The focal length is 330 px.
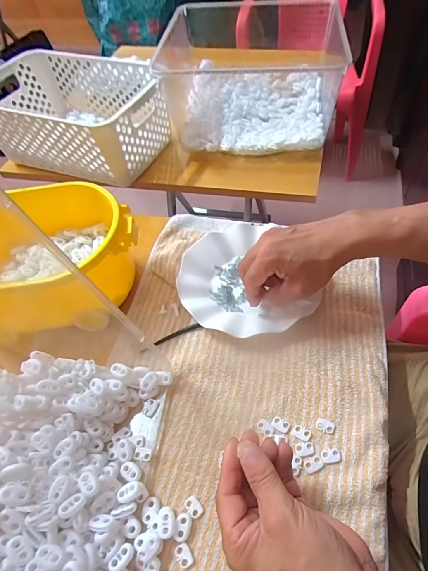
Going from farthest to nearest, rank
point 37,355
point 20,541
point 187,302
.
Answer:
1. point 187,302
2. point 37,355
3. point 20,541

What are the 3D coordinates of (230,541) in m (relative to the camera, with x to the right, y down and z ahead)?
(0.012, 0.183, 0.208)

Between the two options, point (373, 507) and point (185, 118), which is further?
point (185, 118)

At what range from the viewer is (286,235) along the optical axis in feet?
1.136

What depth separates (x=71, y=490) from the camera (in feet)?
0.918

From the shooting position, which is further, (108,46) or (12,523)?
(108,46)

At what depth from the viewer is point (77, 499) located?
272 mm

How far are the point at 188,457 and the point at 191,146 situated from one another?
53.2cm

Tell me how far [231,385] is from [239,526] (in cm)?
15.6

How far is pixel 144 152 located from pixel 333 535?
629 mm

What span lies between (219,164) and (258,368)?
428 millimetres

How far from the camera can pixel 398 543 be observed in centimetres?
28.6

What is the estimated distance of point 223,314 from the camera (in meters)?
0.415

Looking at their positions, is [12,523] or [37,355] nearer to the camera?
[12,523]

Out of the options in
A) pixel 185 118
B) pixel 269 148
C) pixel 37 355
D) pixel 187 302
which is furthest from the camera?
pixel 185 118

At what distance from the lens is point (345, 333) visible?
376mm

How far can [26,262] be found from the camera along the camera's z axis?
47.6 centimetres

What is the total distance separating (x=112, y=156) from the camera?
59.0 centimetres

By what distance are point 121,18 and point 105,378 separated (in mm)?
1321

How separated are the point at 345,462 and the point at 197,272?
0.961 ft

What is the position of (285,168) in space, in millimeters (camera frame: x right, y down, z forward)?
(135, -203, 622)

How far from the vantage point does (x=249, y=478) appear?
0.226 m

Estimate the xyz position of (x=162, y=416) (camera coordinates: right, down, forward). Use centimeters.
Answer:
(-5.4, 14.3, 34.6)
